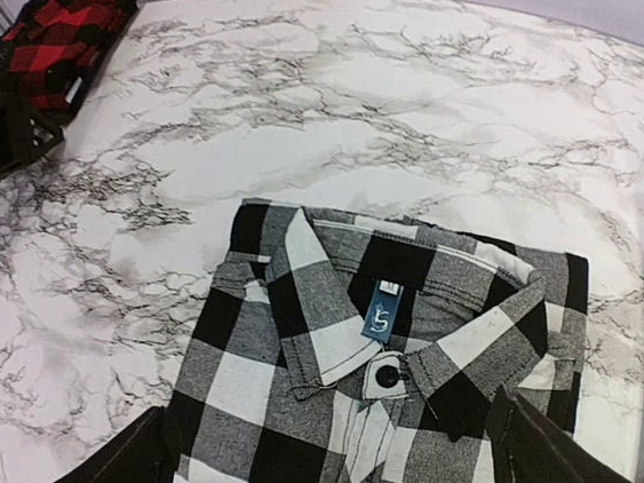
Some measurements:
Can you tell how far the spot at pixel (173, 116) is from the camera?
About 35.2 cm.
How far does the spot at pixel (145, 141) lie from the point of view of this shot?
About 34.3 cm.
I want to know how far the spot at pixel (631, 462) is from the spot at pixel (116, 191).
About 48.0 cm.
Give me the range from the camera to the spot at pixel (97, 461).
About 6.2 cm.
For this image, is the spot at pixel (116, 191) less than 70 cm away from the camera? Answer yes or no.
Yes.
